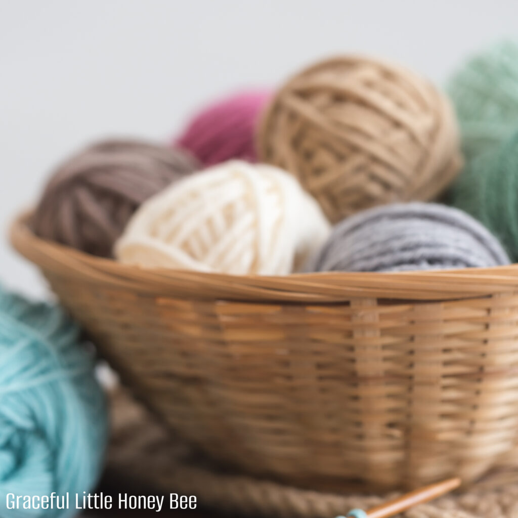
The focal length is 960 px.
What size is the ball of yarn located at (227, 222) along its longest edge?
8.4 cm
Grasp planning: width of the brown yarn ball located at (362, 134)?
9.2 cm
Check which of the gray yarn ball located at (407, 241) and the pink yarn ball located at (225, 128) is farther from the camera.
the pink yarn ball
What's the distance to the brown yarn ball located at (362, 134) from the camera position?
43.8 cm
